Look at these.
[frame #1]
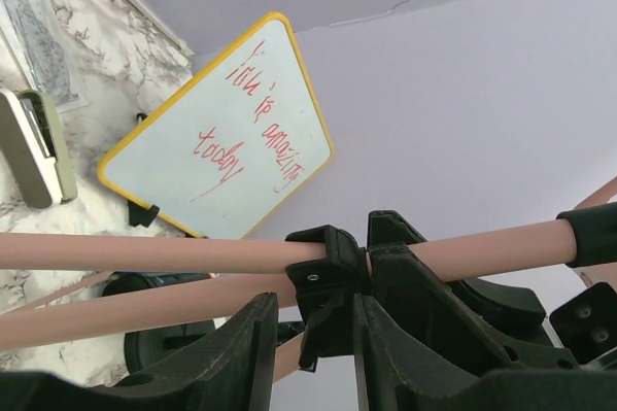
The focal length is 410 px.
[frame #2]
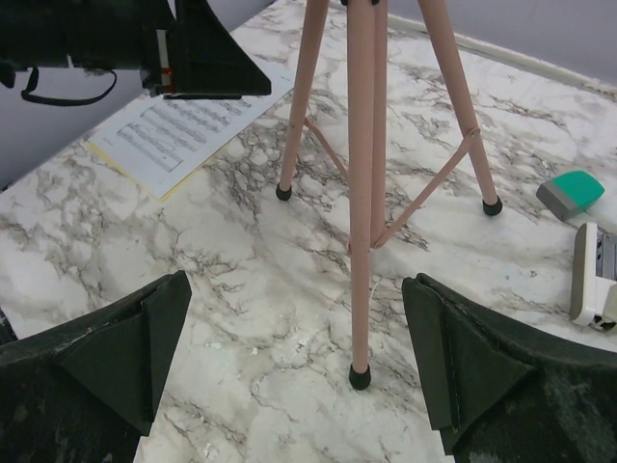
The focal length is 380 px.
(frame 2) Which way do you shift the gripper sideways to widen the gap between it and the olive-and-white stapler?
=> left
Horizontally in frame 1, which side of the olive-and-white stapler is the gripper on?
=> right
